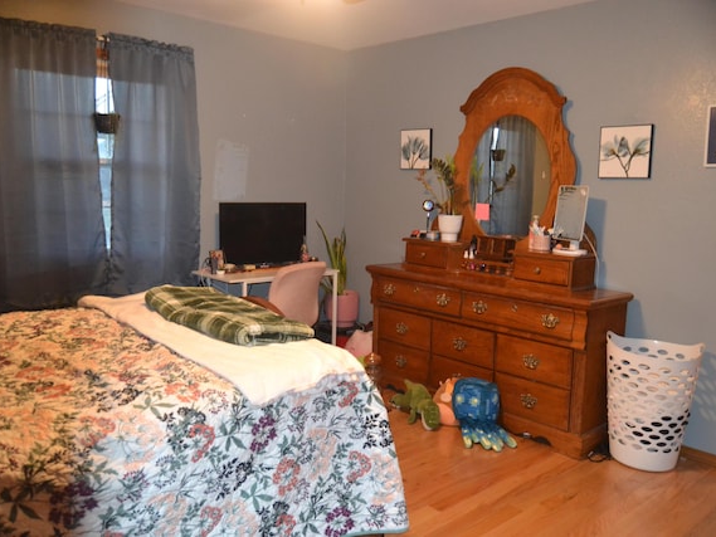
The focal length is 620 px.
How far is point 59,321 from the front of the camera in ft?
7.93

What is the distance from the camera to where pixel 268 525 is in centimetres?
181

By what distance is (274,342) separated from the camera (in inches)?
82.4

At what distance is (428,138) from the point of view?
168 inches

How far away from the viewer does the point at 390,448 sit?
204 cm

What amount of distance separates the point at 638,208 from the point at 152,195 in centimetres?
284

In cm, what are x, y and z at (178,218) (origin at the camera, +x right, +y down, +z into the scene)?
(-118, -33, 406)

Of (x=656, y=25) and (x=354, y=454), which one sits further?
(x=656, y=25)

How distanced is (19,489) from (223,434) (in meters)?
0.49

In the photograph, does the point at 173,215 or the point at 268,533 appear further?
the point at 173,215

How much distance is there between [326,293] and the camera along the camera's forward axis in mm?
4847

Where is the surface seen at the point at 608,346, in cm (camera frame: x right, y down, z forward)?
(122, 38, 304)

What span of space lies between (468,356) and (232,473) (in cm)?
202

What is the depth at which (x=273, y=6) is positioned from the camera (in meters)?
3.70

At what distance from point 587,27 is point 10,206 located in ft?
10.8

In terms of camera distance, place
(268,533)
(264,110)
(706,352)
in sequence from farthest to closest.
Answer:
(264,110) > (706,352) > (268,533)

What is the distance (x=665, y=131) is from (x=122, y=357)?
8.96 feet

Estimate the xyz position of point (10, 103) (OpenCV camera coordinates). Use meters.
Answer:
(-1.88, -0.89, 3.37)

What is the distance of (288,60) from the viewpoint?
179 inches

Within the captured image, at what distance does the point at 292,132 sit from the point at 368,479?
10.4ft

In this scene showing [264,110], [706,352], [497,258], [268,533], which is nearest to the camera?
[268,533]

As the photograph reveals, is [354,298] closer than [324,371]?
No

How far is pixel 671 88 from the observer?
10.1ft
